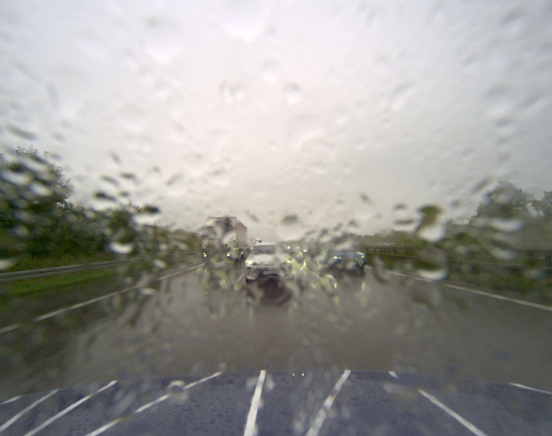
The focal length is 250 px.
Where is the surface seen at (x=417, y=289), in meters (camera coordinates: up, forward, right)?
(-3.45, 11.90, 6.70)

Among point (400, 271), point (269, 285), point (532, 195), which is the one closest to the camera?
point (269, 285)

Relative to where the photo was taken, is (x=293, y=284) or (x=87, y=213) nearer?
(x=293, y=284)

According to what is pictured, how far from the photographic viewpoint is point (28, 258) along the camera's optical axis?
1299 centimetres

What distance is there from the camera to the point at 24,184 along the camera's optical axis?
14098 millimetres

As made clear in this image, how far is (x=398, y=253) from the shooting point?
49.0 feet

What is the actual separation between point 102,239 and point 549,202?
83770 millimetres

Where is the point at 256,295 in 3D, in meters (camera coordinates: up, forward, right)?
(-2.52, 7.79, -0.66)

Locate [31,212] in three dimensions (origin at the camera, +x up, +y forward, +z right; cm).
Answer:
(34, 1486, -1521)

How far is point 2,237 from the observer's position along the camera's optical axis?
12.0 meters

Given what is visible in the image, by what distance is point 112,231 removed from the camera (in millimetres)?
19277

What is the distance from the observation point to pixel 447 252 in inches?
408

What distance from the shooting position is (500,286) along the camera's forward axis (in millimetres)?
7407

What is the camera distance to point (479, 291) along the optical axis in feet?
26.5

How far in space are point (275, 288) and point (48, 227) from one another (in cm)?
1519

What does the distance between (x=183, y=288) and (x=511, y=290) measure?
34.3 feet

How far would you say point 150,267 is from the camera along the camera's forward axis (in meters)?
17.9

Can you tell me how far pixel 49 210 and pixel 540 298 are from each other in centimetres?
2132

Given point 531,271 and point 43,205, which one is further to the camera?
point 43,205

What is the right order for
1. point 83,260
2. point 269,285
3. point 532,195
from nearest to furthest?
point 269,285 < point 83,260 < point 532,195

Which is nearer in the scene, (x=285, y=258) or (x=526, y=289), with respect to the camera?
(x=526, y=289)

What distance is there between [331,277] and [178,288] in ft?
25.0

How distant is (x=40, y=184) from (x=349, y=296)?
17.8m
